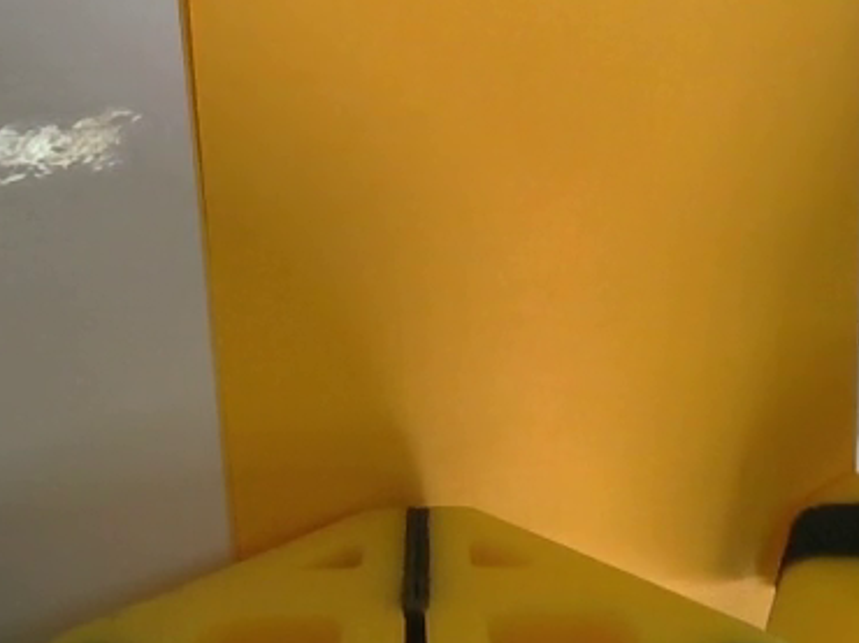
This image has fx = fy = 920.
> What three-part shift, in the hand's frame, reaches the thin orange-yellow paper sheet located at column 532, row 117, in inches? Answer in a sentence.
The move that takes the tool tip to the thin orange-yellow paper sheet, in its own frame, is 0.5 in right, 1.5 in up and 0.8 in forward.
